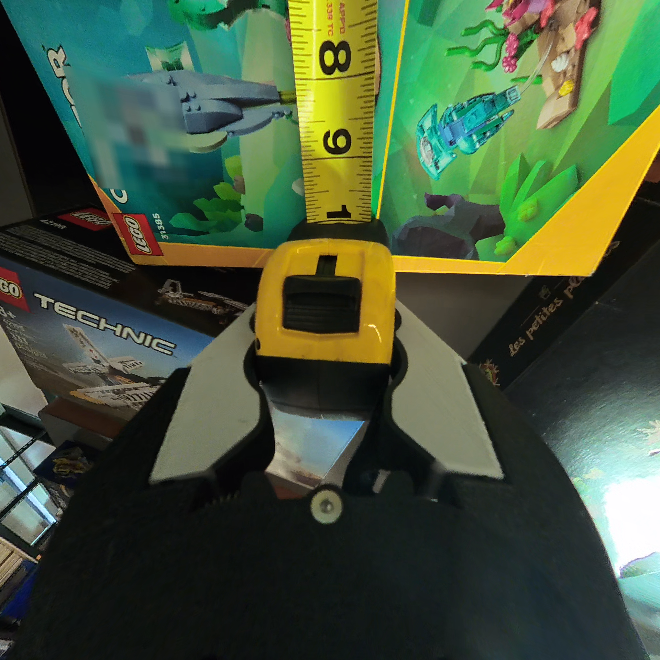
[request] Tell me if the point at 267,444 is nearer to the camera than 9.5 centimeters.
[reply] Yes
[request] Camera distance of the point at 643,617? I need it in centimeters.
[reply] 189.9 centimeters
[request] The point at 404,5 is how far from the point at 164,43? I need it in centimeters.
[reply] 9.4 centimeters
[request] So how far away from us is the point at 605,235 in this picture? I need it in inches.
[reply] 4.9 inches
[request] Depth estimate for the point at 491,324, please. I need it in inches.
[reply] 8.7 inches
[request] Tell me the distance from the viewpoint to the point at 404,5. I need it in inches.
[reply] 3.7 inches
